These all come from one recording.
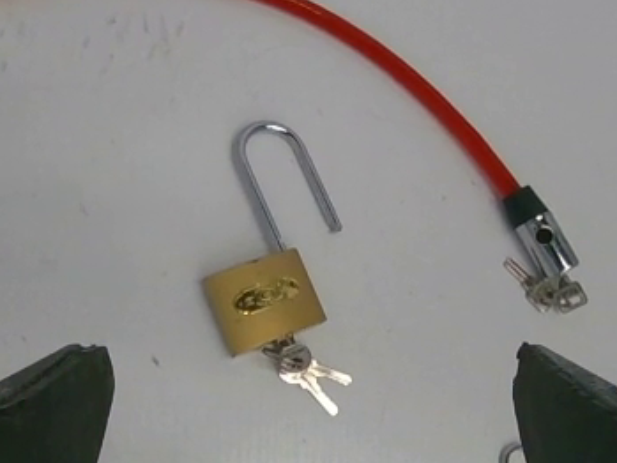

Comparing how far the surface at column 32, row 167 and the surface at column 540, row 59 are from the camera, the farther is the surface at column 540, row 59.
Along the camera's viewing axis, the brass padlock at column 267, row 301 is 371 millimeters out.
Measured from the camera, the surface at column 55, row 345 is 345 millimeters away.
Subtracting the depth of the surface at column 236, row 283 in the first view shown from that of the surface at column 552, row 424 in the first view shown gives -248 millimeters.
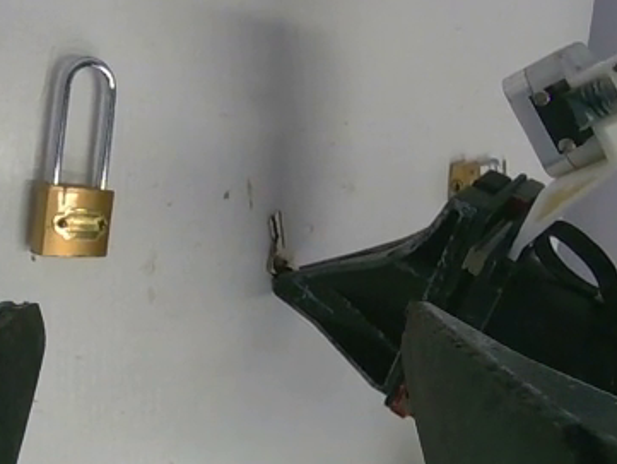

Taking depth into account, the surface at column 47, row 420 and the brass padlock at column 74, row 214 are 83 millimeters apart.
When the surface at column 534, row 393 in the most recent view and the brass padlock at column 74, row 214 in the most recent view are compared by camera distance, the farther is the brass padlock at column 74, row 214 in the most recent view.
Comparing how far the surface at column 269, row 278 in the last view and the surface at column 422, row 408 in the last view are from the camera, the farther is the surface at column 269, row 278 in the last view.
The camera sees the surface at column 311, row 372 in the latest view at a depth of 394 millimeters.
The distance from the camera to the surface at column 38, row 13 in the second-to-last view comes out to 406 millimeters.
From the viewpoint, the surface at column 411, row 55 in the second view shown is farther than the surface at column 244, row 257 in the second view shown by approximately 99 millimeters.
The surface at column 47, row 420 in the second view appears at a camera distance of 250 millimeters.
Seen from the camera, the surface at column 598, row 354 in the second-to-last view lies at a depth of 444 millimeters.
